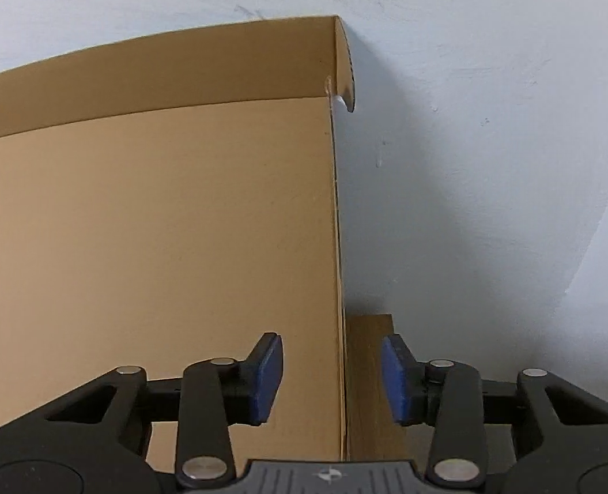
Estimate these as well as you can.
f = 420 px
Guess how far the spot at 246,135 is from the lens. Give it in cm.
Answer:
23.9
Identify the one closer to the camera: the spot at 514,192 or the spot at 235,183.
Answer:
spot at 235,183
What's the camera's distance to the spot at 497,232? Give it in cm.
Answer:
30.2
